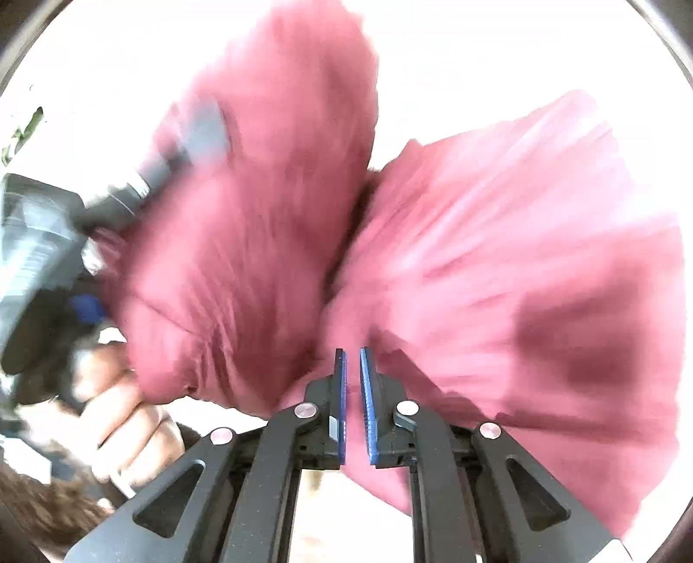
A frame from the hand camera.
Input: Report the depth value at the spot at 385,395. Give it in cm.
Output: From the lens, the spot at 385,395 is about 8.9 centimetres away.
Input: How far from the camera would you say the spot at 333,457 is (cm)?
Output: The camera's distance to the spot at 333,457 comes out to 6.6 centimetres.
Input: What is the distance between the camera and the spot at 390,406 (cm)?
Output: The spot at 390,406 sits 8.3 centimetres from the camera.
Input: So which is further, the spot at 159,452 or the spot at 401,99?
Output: Comparing the spot at 401,99 and the spot at 159,452, the more distant object is the spot at 401,99.
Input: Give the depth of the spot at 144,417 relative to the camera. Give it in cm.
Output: Seen from the camera, the spot at 144,417 lies at a depth of 10.2 centimetres.
